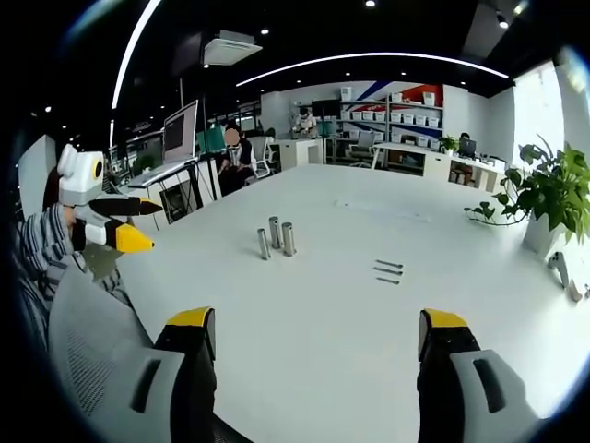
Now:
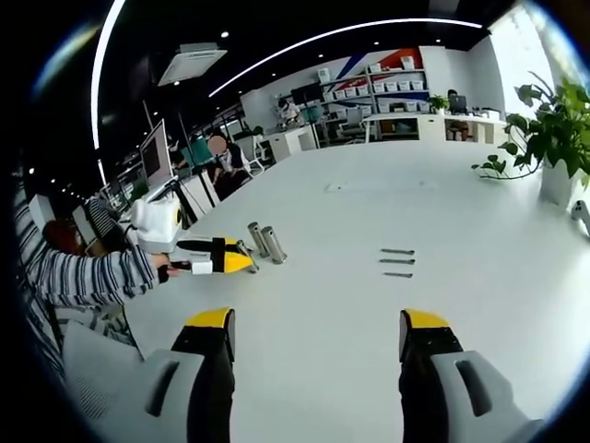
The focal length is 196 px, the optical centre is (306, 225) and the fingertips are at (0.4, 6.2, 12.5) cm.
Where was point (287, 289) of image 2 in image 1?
[295, 278]
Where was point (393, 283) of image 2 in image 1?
[383, 288]
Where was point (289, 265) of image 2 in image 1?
[297, 259]
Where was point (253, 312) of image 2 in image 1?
[263, 292]
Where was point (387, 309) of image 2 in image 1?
[378, 311]
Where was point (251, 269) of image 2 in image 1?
[263, 256]
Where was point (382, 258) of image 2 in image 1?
[376, 266]
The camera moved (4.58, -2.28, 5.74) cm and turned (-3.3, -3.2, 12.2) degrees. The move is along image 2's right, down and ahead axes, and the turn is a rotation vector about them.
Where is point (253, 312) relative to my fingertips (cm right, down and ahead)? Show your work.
Same point in image 1: (263, 292)
Lens distortion: too large to triangulate
Depth ≈ 25.1 cm
Right of the camera ≈ -7.7 cm
Down from the camera ≈ 12.3 cm
Offset = (right, down, depth) − fingertips = (-7.7, 12.3, 25.1) − (0.4, 6.2, 12.5) = (-8.1, 6.1, 12.6) cm
If I closed now, would that point be between the fingertips? no
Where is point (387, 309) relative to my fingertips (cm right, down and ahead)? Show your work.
Same point in image 1: (378, 311)
Lens distortion: too large to triangulate
Depth ≈ 20.3 cm
Right of the camera ≈ 9.6 cm
Down from the camera ≈ 9.9 cm
Offset = (right, down, depth) − fingertips = (9.6, 9.9, 20.3) − (0.4, 6.2, 12.5) = (9.2, 3.7, 7.8) cm
If I closed now, would that point be between the fingertips? no
